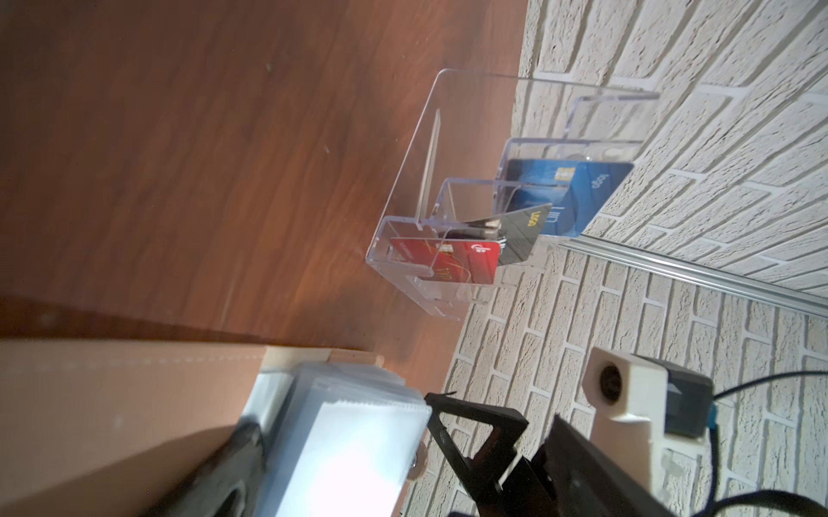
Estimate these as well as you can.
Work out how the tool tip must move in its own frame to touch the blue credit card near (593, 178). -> 89 mm right, then 60 mm up, then 79 mm forward.
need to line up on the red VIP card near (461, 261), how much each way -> 30 mm right, then 19 mm up.
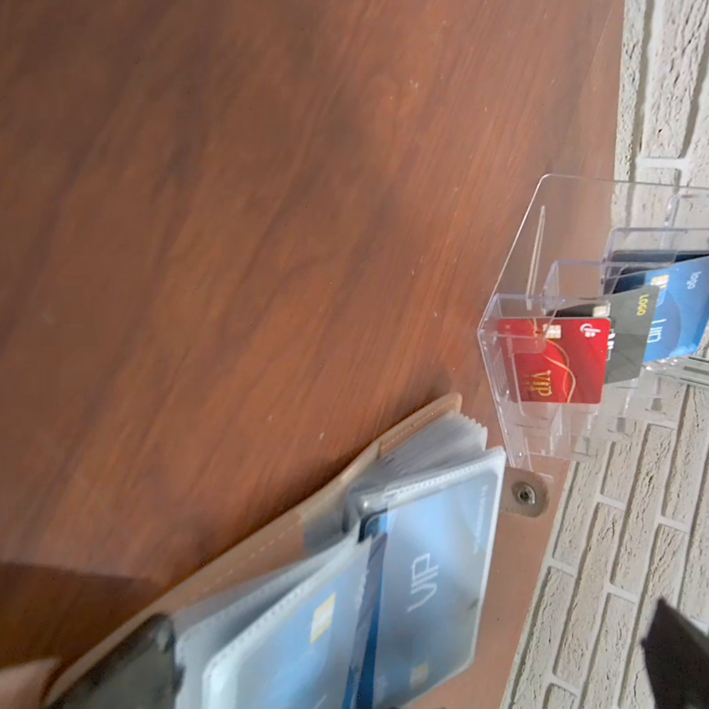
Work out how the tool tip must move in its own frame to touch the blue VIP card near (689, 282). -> 140 mm right, then 8 mm up, then 171 mm forward.
